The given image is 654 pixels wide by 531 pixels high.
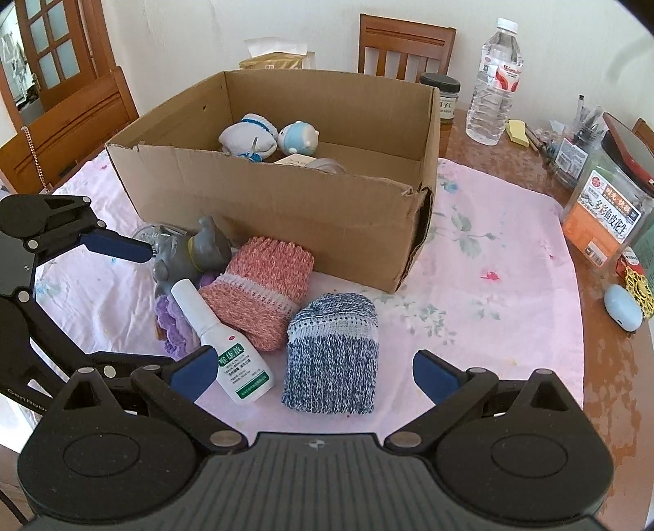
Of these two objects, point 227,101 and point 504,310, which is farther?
point 227,101

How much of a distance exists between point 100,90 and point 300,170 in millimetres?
705

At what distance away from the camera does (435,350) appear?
0.679ft

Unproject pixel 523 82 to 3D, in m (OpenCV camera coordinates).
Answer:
(0.823, -0.786, 0.805)

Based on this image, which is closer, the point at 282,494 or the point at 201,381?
the point at 282,494

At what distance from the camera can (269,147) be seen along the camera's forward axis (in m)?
0.326

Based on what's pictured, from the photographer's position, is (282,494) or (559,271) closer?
(282,494)

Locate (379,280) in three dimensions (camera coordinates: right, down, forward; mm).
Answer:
(48, 0, 230)

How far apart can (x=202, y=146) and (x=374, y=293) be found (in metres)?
0.298

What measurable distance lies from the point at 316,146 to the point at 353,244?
22.8cm

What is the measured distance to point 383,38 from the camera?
90.2 centimetres

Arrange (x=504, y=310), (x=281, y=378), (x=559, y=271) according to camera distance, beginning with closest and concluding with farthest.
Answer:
(x=281, y=378) → (x=504, y=310) → (x=559, y=271)

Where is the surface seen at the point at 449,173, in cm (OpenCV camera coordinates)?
(16.8, -13.4, 34.2)

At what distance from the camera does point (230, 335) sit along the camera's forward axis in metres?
0.188

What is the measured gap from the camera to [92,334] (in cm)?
21.9

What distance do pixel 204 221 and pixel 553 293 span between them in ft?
1.060

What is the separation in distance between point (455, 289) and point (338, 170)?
0.147m

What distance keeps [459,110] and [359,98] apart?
314 millimetres

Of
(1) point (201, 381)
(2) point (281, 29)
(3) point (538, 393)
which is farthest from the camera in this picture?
(2) point (281, 29)

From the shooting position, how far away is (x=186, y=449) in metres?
0.049

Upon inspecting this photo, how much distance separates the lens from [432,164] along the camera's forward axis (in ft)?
0.551

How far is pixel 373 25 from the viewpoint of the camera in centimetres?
87.8

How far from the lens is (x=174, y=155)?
193 millimetres
